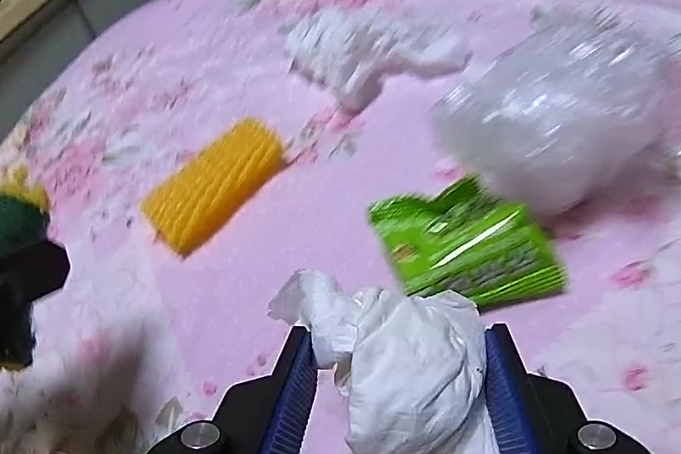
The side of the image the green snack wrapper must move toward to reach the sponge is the left.
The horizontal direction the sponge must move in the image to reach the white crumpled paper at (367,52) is right.
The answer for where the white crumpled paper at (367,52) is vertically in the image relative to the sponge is up.
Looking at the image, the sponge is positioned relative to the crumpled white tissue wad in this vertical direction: up.
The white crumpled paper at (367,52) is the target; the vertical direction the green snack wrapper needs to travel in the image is up.
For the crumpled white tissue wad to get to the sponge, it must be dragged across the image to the left.
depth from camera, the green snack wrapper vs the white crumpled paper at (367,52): closer
